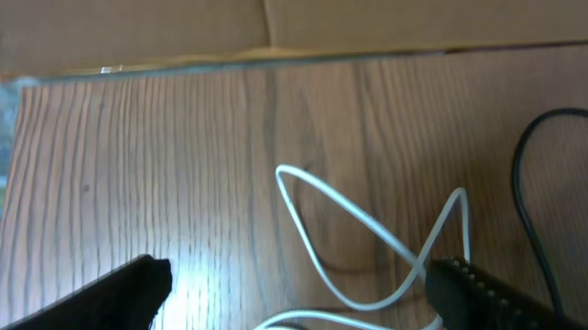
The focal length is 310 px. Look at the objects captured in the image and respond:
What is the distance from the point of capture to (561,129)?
0.743ft

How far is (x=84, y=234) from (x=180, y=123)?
10.1 centimetres

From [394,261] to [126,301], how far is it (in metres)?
0.172

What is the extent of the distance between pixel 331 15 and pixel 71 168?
21.7 centimetres

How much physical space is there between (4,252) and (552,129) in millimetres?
402

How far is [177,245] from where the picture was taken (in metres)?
0.214

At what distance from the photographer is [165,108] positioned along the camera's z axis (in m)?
0.238

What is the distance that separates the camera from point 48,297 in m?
0.208

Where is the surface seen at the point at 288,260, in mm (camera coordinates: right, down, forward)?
(-3, 64, 210)

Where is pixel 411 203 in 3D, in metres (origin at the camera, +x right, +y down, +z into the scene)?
(0.082, 0.027, 0.217)

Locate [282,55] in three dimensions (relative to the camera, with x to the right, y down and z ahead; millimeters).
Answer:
(-9, -86, 245)

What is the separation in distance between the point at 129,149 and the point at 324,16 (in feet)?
0.559

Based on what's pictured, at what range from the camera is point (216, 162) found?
227 millimetres

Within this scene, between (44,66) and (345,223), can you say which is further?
(44,66)

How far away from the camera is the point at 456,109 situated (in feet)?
0.762

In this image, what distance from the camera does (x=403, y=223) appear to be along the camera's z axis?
214 mm

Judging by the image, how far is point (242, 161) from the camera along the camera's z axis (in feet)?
0.745

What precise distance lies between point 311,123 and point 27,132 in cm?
21.5

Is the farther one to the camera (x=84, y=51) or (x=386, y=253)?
(x=84, y=51)

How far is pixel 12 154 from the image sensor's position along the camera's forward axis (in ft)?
0.768

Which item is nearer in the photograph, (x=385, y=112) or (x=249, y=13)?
(x=249, y=13)
